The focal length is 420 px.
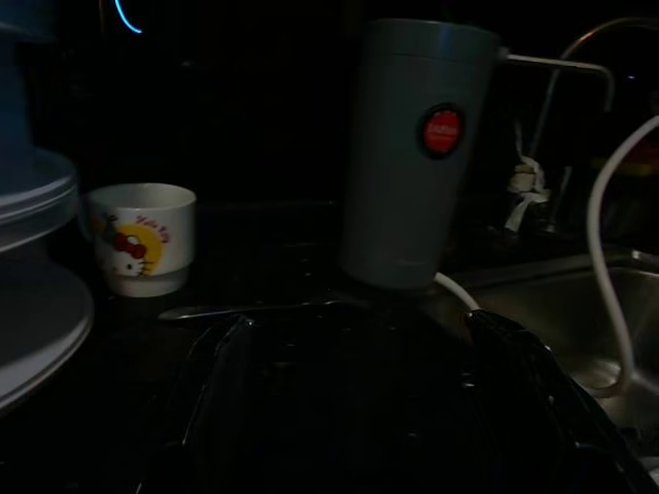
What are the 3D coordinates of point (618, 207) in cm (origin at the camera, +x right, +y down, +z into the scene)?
(47.6, -7.0, 70.3)

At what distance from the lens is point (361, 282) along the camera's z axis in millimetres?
433

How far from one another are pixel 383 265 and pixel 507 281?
23.3 cm

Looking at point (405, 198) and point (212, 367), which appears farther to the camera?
point (405, 198)

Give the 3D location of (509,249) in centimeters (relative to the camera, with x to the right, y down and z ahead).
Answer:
(25.1, 0.1, 60.3)

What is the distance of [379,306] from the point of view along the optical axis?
1.295ft

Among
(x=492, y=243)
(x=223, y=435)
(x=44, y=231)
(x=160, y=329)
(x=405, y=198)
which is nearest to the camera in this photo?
(x=223, y=435)

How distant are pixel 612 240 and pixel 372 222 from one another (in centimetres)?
55.4

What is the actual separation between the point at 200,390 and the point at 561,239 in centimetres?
70.2

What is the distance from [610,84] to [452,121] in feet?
0.55

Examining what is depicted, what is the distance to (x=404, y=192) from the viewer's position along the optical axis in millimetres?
386

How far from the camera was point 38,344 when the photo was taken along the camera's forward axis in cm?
25.6

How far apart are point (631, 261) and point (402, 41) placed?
1.949 feet

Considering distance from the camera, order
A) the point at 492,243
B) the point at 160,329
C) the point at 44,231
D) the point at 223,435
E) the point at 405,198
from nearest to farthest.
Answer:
the point at 223,435 < the point at 44,231 < the point at 160,329 < the point at 405,198 < the point at 492,243

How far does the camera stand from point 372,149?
38.3 centimetres

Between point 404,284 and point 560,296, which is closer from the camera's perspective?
point 404,284

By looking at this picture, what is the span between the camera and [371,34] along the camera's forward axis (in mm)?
359

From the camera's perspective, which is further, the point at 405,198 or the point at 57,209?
the point at 405,198

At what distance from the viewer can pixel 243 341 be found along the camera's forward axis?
10.0cm

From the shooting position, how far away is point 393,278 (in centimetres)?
41.9

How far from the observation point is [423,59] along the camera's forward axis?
340 millimetres

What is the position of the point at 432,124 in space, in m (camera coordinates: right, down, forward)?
(0.085, -0.107, 0.359)

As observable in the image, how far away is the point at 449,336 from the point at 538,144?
14.14 inches
